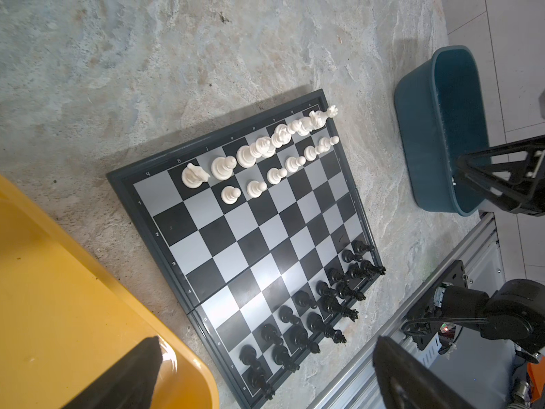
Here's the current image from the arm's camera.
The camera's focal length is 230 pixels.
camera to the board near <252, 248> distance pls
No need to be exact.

Around 23 centimeters.

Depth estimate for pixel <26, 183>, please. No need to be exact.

Around 16 centimeters.

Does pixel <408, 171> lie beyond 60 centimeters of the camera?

No.

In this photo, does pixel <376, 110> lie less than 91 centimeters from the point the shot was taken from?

Yes.

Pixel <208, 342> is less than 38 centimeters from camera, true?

Yes.

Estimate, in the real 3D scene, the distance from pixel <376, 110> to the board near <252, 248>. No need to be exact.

Around 30 centimeters.

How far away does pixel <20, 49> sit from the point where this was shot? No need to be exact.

Around 17 centimeters.

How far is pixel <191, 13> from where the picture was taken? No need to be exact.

Around 24 centimeters.

